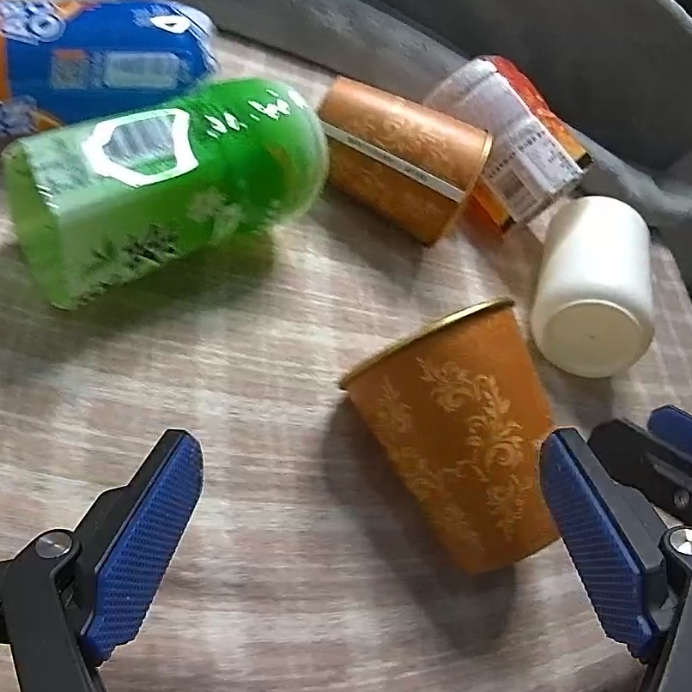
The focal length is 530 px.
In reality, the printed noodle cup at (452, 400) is 6 centimeters wide.
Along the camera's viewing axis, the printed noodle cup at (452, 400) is 17 centimeters out.
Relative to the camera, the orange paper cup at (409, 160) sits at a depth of 25 centimeters.
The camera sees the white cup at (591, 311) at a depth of 26 centimeters.
